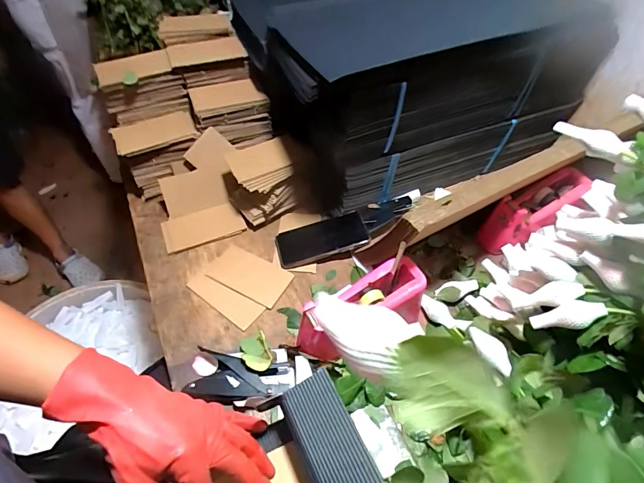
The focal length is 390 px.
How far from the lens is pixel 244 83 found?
75.9cm

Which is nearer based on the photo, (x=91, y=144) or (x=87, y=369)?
(x=87, y=369)

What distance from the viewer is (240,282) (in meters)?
0.675

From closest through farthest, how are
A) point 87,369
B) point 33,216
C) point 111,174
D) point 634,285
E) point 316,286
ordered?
point 87,369 → point 634,285 → point 316,286 → point 33,216 → point 111,174

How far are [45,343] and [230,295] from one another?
323 mm

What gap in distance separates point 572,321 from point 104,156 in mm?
2103

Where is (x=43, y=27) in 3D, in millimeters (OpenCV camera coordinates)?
(-1132, -869, 1574)

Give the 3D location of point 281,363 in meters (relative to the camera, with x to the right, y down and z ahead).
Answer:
(-0.060, 0.181, 0.573)

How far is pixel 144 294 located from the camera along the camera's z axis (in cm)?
118.2

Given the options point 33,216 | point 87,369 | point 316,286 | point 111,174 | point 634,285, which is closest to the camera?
point 87,369

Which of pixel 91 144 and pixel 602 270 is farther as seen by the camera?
pixel 91 144

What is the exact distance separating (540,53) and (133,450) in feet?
2.485

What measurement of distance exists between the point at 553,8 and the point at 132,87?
3.045 ft

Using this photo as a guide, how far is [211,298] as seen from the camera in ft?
2.168

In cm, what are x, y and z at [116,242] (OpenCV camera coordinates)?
(-100.6, 0.4, 189.8)

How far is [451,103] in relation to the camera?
0.649m

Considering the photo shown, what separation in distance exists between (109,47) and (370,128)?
133.3cm

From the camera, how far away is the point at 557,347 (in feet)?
1.706

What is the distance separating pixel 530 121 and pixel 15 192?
177.1 cm

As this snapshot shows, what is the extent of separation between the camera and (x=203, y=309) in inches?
25.54

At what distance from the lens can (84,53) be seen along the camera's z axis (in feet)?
5.144

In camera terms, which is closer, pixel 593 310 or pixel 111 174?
pixel 593 310

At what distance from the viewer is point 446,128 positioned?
69.1 cm
